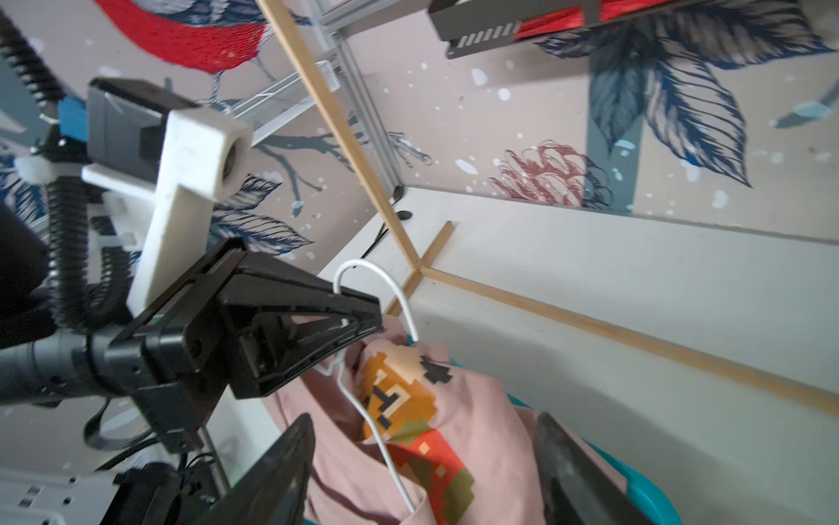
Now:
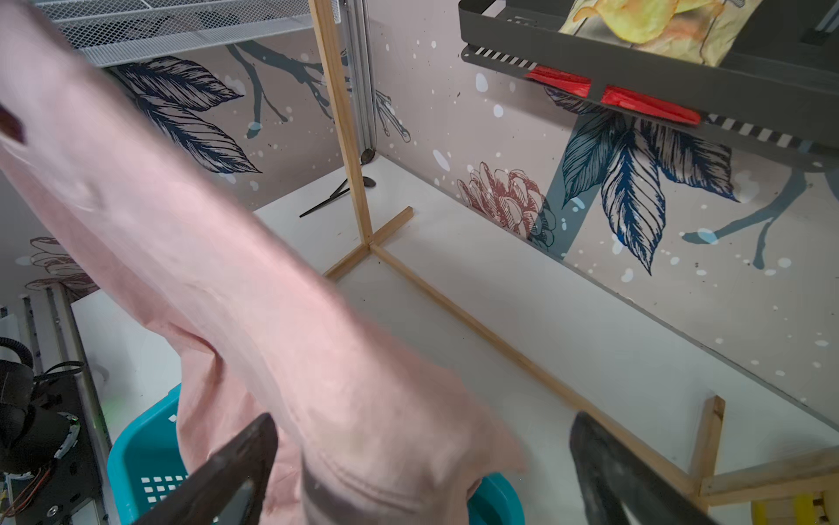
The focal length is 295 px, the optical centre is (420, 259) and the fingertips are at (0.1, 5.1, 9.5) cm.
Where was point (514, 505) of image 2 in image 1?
[662, 503]
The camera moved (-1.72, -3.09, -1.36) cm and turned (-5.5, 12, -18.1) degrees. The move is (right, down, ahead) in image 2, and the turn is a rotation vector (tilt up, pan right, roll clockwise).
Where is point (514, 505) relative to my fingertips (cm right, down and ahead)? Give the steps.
In image 1: (662, 503)
Lens distortion: small, but non-square pixels can throw off triangulation
Depth by eye: about 27.4 cm
Right of the camera: about 8.7 cm
Down from the camera: about 21.4 cm
From the fingertips = (right, down, depth) - fingertips = (8.7, 21.4, 27.4) - (0.1, 5.1, 9.5) = (8.6, 16.3, 17.9) cm
If I closed now, would that point be between the fingertips? no
